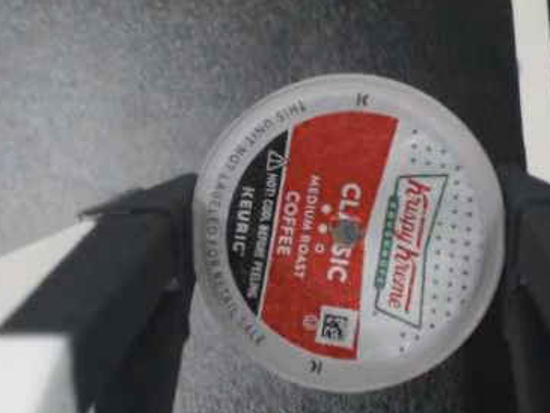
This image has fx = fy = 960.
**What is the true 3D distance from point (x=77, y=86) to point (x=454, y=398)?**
Going straight from point (x=77, y=86) to point (x=454, y=398) covers 132 mm.

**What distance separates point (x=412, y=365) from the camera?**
The distance from the camera to point (x=412, y=365) is 119 mm.

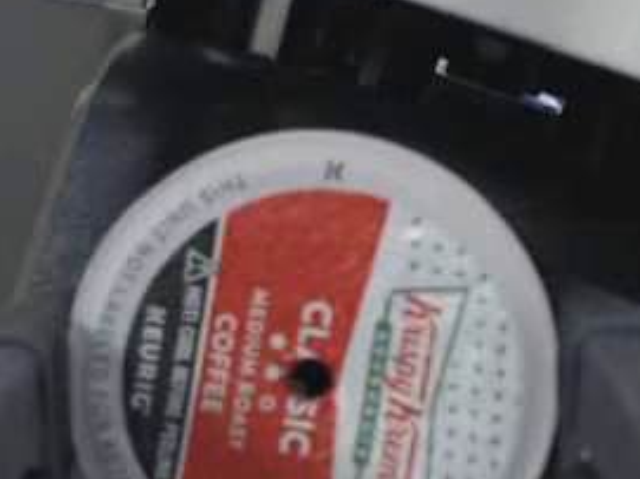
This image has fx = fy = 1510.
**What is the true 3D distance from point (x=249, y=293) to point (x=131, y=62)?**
Going straight from point (x=249, y=293) to point (x=131, y=62) covers 85 mm.

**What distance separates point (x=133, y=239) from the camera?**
The distance from the camera to point (x=133, y=239) is 120 mm.

